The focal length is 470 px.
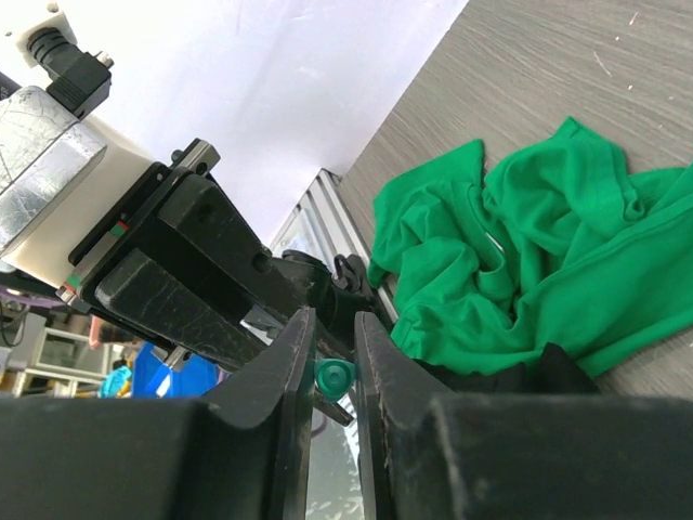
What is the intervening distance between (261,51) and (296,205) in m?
0.246

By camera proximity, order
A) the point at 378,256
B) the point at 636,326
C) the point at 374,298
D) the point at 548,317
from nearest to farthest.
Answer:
1. the point at 636,326
2. the point at 548,317
3. the point at 378,256
4. the point at 374,298

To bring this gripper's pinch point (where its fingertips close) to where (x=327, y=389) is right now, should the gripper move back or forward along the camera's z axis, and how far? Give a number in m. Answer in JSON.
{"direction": "back", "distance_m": 0.021}

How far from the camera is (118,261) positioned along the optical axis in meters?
0.164

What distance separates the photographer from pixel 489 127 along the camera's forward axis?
0.482 metres

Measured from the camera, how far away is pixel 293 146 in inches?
27.78

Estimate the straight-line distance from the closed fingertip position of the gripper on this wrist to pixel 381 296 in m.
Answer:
0.382

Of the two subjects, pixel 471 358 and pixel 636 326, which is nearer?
pixel 636 326

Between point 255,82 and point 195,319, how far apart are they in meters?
0.527

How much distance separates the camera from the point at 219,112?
64.3 centimetres

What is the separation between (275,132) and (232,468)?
67.4 cm

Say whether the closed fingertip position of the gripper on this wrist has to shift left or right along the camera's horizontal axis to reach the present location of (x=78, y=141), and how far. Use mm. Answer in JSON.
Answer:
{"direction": "left", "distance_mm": 66}

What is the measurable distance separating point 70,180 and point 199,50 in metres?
0.536

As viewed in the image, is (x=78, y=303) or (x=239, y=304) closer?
(x=78, y=303)

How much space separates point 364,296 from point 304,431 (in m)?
0.427

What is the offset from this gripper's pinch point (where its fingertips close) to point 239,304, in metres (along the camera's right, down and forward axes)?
(-0.042, 0.000, 0.053)

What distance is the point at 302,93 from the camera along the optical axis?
2.162ft

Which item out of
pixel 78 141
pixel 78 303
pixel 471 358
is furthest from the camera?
pixel 471 358

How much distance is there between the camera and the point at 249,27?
0.589 m

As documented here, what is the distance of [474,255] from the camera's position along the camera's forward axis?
0.402 meters

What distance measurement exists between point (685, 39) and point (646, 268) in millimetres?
190

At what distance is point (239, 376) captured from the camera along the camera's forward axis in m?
0.090

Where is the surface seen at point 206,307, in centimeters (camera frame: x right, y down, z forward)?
(-5.4, 1.8, 18.0)

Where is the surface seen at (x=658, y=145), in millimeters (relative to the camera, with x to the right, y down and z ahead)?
(226, -83, 339)

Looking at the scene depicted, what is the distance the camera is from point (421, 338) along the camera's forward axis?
403mm

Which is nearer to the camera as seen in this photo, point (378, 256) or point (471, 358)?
point (471, 358)

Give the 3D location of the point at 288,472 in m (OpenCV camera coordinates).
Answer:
(-0.009, 0.032, 0.071)
